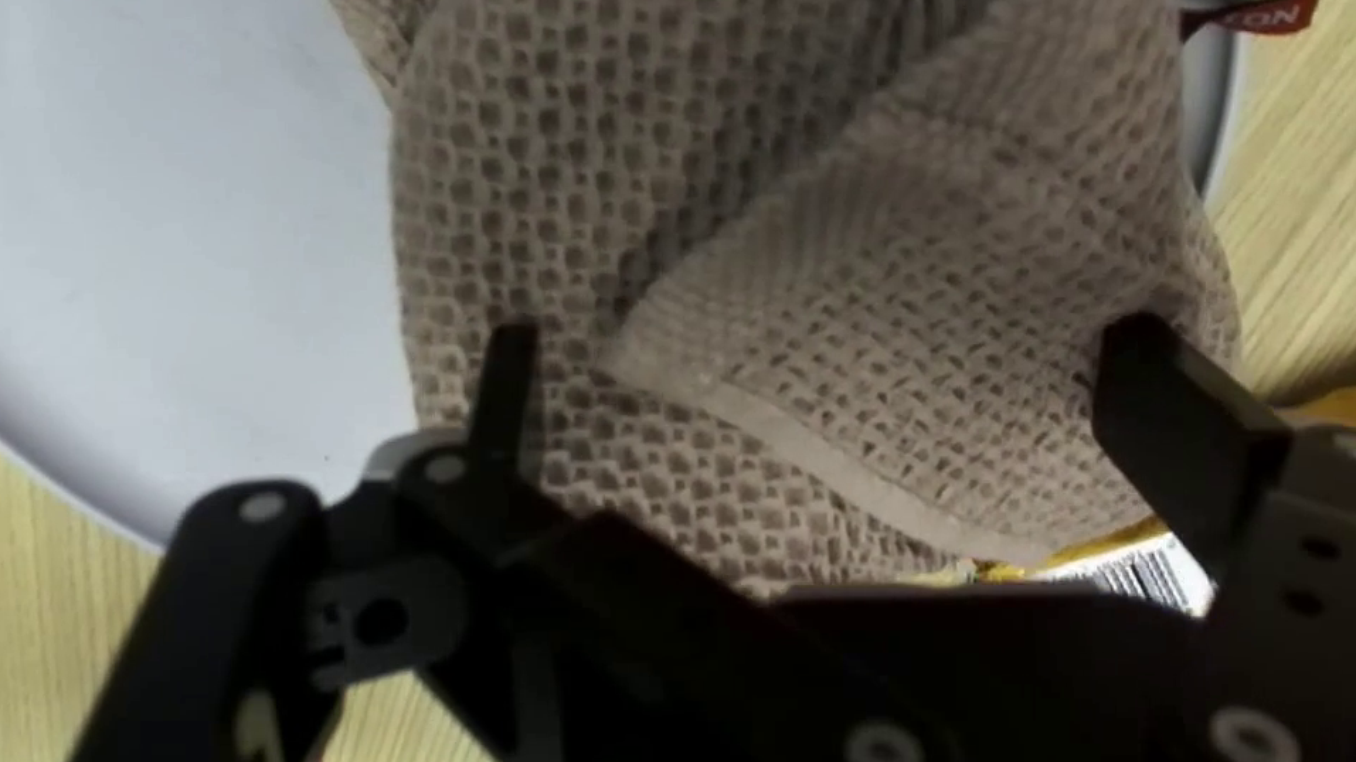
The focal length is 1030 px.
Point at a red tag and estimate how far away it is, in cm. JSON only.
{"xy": [1280, 13], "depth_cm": 18.3}
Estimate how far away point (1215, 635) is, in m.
0.08
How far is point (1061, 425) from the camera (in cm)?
15.8
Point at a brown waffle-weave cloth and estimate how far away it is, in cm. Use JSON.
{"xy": [758, 6], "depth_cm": 13.4}
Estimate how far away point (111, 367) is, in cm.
22.8
